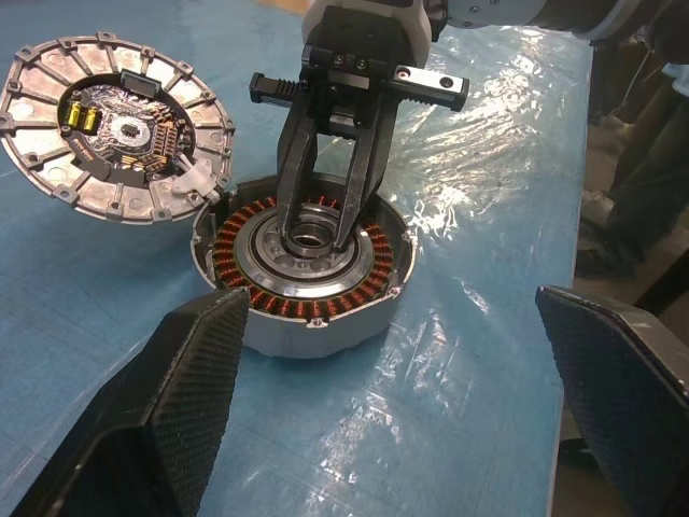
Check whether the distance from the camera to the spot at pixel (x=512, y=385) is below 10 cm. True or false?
false

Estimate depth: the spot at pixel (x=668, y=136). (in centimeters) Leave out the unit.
110.0

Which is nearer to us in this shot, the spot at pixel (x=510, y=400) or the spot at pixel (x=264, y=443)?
spot at pixel (x=264, y=443)

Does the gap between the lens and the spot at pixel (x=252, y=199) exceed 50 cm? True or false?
false

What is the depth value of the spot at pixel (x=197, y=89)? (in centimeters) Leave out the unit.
21.1

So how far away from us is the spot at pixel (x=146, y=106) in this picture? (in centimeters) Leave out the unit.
19.8

